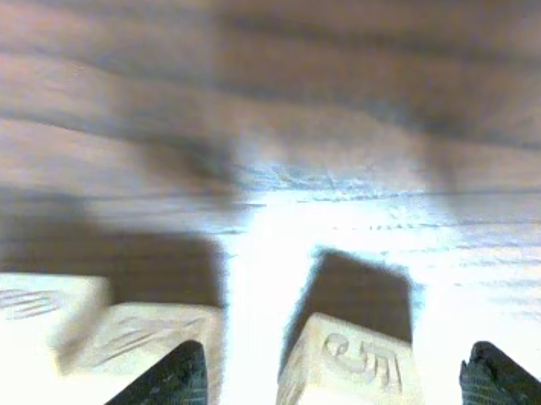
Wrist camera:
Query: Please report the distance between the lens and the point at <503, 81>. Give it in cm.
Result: around 10cm
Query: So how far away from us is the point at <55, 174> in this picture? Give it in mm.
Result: around 124mm
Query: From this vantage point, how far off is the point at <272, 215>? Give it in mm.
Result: around 122mm
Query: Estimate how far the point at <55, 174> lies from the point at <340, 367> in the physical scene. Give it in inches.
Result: around 3in
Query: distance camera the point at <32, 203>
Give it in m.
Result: around 0.13m
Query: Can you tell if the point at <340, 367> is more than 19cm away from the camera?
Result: no
